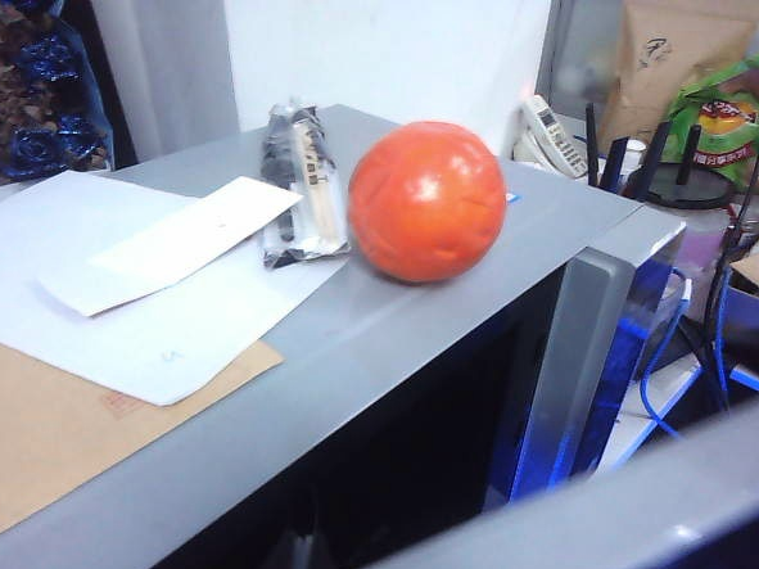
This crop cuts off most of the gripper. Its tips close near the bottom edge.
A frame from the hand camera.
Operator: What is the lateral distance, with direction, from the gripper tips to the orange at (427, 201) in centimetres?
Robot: right by 3.6
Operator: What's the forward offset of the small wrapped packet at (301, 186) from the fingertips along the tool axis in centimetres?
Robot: 28.9
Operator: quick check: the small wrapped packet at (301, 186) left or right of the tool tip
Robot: left
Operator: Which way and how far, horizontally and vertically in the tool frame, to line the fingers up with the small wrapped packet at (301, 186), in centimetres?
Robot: left by 3.0, down by 2.9
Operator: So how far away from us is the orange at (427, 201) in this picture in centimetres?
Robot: 25.2
